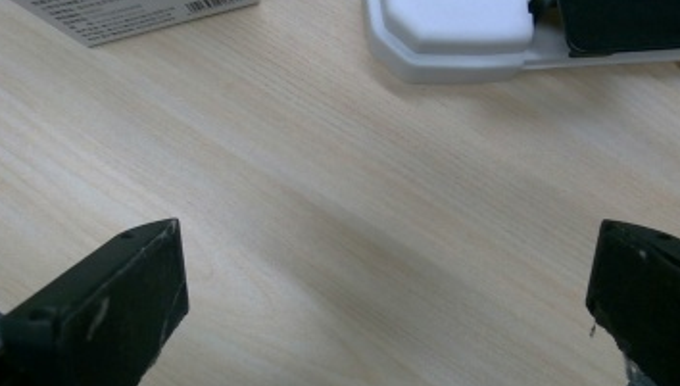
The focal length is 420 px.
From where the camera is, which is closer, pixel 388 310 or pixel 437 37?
pixel 437 37

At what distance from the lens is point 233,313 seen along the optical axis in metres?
0.170

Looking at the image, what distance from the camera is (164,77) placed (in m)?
0.177

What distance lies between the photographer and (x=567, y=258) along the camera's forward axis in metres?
0.165

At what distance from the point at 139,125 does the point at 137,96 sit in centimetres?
1.2

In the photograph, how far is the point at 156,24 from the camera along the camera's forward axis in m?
0.173

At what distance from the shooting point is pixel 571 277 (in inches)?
6.47

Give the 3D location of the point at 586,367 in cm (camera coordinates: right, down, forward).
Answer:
(9.9, 7.0, 16.2)

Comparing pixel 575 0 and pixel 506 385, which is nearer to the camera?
pixel 575 0

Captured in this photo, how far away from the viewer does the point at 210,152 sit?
17.4 centimetres

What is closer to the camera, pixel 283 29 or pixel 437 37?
pixel 437 37

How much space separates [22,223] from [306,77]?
5.27 inches

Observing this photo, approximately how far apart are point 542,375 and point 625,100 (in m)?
0.116

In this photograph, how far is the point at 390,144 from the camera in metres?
0.171

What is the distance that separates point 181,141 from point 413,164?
96 mm

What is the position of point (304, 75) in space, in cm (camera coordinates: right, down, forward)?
(-1.5, -4.8, 17.4)

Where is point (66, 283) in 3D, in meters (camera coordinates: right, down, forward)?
(-0.041, 0.014, 0.063)

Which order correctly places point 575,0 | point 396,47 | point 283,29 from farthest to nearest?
point 283,29 → point 396,47 → point 575,0

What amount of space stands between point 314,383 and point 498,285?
0.276ft

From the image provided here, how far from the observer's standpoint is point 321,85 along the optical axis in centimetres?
17.4

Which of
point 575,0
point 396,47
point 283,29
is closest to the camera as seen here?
point 575,0

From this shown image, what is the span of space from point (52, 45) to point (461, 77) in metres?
0.171

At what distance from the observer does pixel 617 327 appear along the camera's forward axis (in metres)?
0.081
